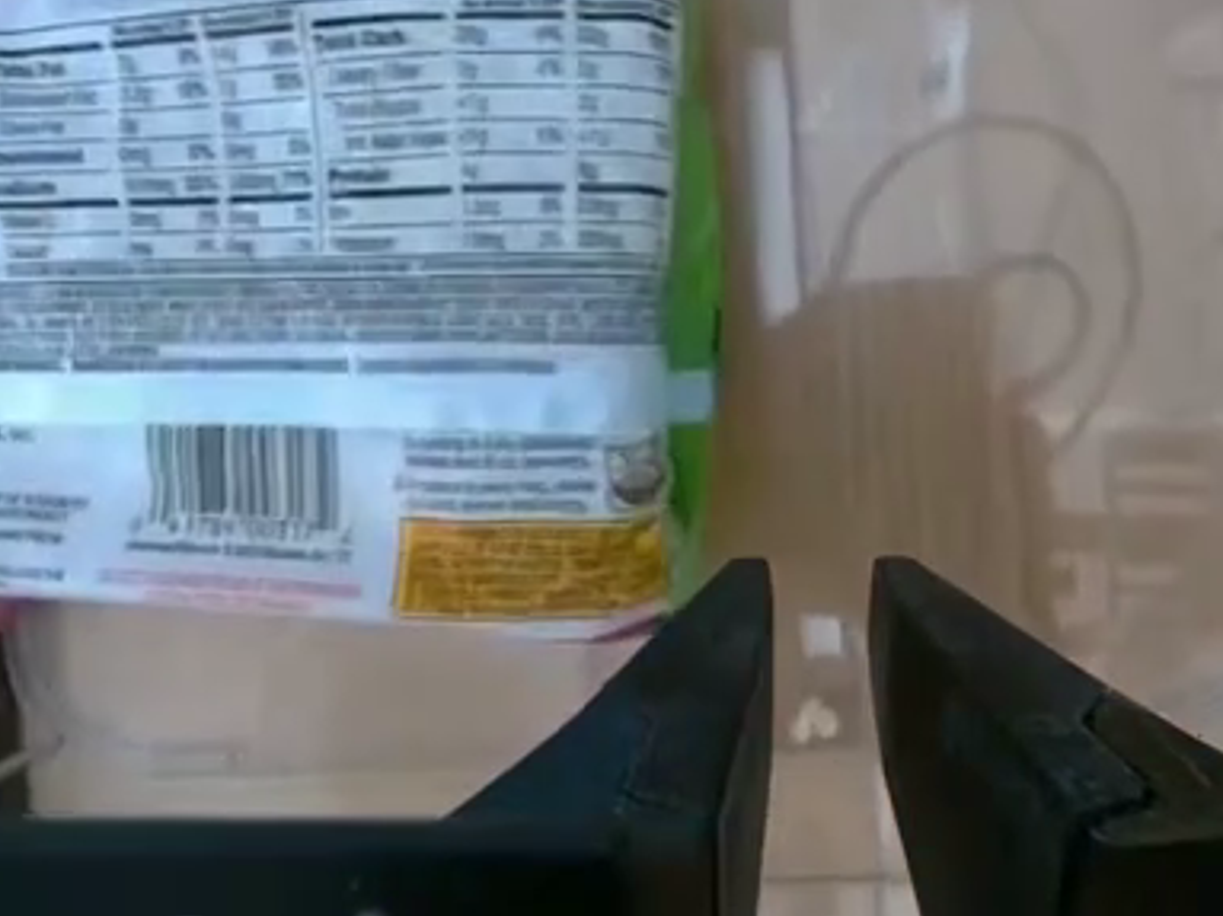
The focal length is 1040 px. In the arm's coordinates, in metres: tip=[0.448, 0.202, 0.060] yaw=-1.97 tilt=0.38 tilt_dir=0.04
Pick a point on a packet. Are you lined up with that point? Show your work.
Packet: at (273, 276)
Where the gripper would land: (870, 545)
Gap right in the picture ≈ -0.076 m
Gap up in the picture ≈ 0.039 m
Picture right, in the arm's axes = (cos(yaw), sin(yaw)) = (cos(-1.97), sin(-1.97)) = (-0.389, -0.921)
Picture up, in the arm's axes = (-sin(yaw), cos(yaw)) = (0.921, -0.389)
Move = gap right × picture right + gap up × picture up = -0.076 × (-0.389, -0.921) + 0.039 × (0.921, -0.389) = (0.065, 0.055) m
Goal = tip + move = (0.448, 0.202) + (0.065, 0.055) = (0.513, 0.257) m
Length of the move = √(0.065² + 0.055²) = 0.085 m
Lined up (within 0.02 m)? 0.085 ≥ 0.02, so no
